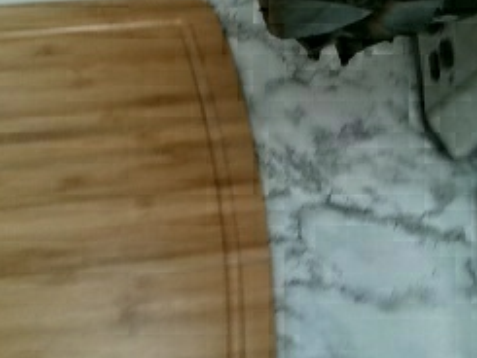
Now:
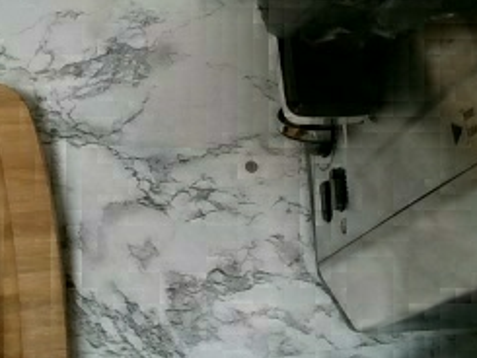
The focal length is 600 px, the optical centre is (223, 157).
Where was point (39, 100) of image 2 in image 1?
[213, 7]
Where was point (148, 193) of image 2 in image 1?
[295, 73]
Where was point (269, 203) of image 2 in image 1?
[382, 77]
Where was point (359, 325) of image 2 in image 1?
[454, 154]
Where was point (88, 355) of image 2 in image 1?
[265, 182]
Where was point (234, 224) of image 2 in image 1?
[358, 93]
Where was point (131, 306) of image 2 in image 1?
[290, 151]
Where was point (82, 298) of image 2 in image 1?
[257, 145]
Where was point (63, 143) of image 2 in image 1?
[233, 37]
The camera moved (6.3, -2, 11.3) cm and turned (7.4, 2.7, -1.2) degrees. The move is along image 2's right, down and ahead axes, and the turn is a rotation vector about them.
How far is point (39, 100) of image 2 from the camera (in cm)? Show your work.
Match in image 1: (213, 7)
Lens distortion: small
Without the rotation = (213, 7) rotated by (-7.4, -2.7, 1.2) degrees = (187, 87)
Parallax in x = 187 − 39 = 148 px
Pixels from centre = 187 − 223 = -36 px
Depth = (focal length × move right − pixels from centre × move ahead) / parallax = (600 × 6.3 − (-36) × 11.3) / 148 = (3780 − (-406.8)) / 148 = 4186.8 / 148 = 28.3 cm
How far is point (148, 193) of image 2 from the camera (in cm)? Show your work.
Match in image 1: (295, 73)
Lens distortion: small
Without the rotation = (295, 73) rotated by (-7.4, -2.7, 1.2) degrees = (267, 152)
Parallax in x = 267 − 148 = 119 px
Pixels from centre = 267 − 223 = 44 px
Depth = (focal length × move right − pixels from centre × move ahead) / parallax = (600 × 6.3 − 44 × 11.3) / 119 = (3780 − 497.2) / 119 = 3282.8 / 119 = 27.6 cm
